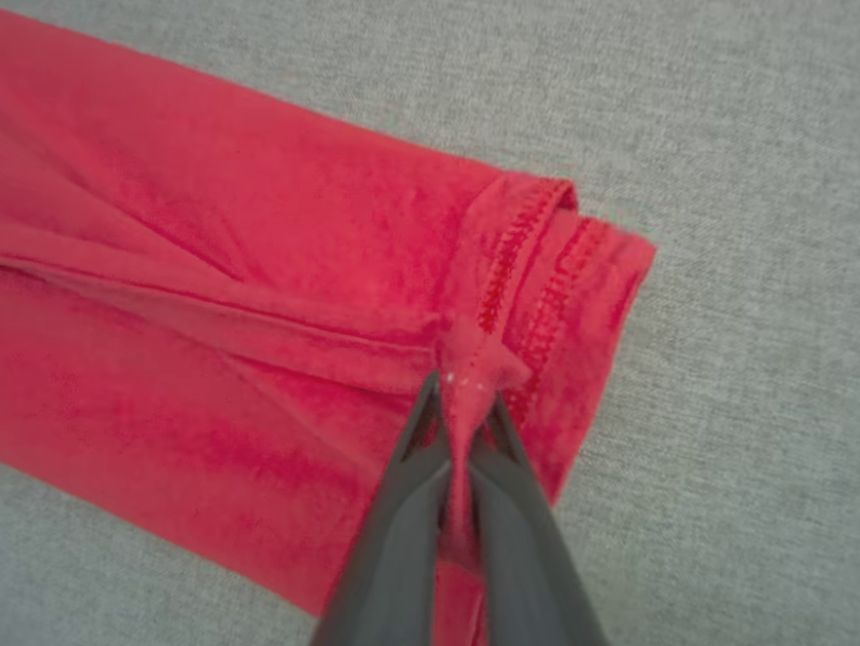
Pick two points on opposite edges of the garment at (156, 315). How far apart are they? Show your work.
Real size ~ 12.7 cm
Opposite edges: (99, 505), (228, 82)
Apparent size = sqrt((228 - 99)**2 + (505 - 82)**2) = 442 px
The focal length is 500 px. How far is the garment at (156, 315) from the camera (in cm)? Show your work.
Depth = focal length * real size / apparent size = 500 * 12.7 / 442 = 14.4 cm
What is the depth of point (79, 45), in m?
0.152
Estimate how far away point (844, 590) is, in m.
0.113
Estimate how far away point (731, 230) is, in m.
0.126
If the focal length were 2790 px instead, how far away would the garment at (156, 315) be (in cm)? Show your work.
Depth = focal length * real size / apparent size = 2790 * 12.7 / 442 = 80.2 cm
